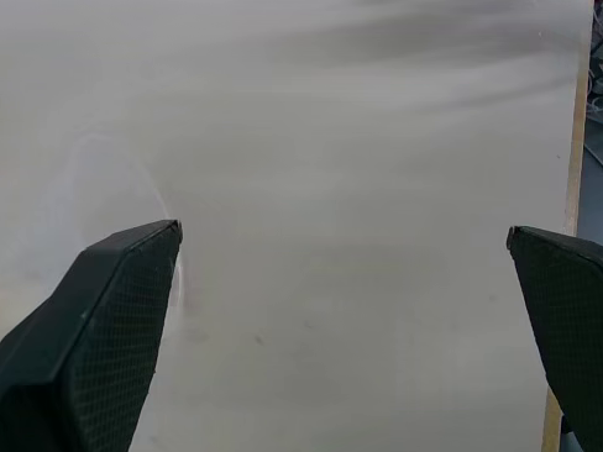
Of point (575, 168) and point (530, 290), the one in front from the camera's view is point (530, 290).
Between point (552, 147) and point (351, 31), the nearer to the camera turns out to be point (552, 147).
Relative to the camera, point (477, 114) sits at a depth of 23.4 cm.
Between point (530, 290) and point (477, 114), the distance is 15.9 cm.
Point (157, 231) appears at a camera distance of 9.0 cm.
The distance of point (351, 31) from point (143, 259) is about 23.9 cm.
